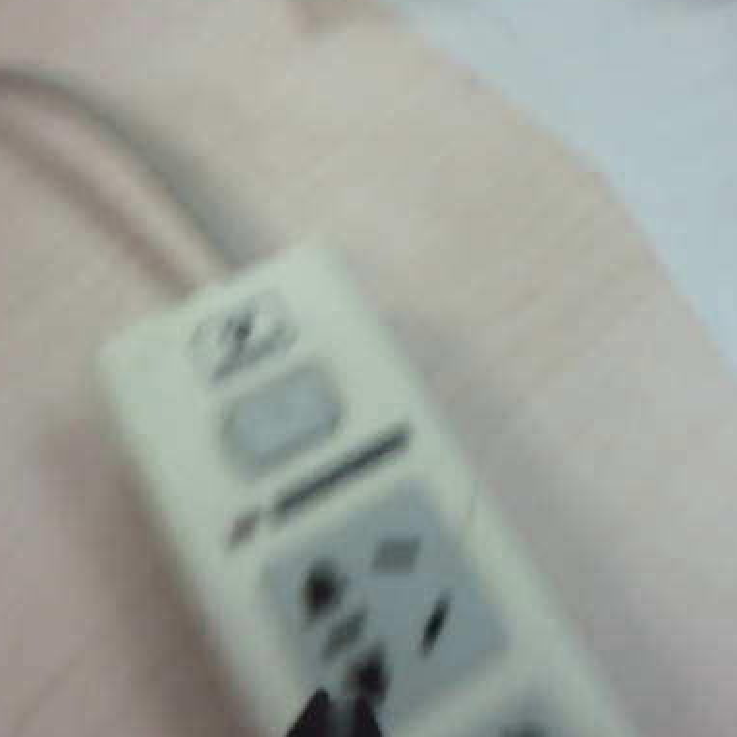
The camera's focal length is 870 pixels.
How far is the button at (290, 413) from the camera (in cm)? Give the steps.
Physical span ≈ 2.1 cm
Opposite edges: (234, 445), (332, 391)
Span in the image = sqrt((332 - 234)^2 + (445 - 391)^2) = 112 px
Depth = focal length * physical span / span in the image = 870 * 2.1 / 112 = 16.3 cm
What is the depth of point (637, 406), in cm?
21.4
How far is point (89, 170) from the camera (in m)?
0.23
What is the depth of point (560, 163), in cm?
24.4
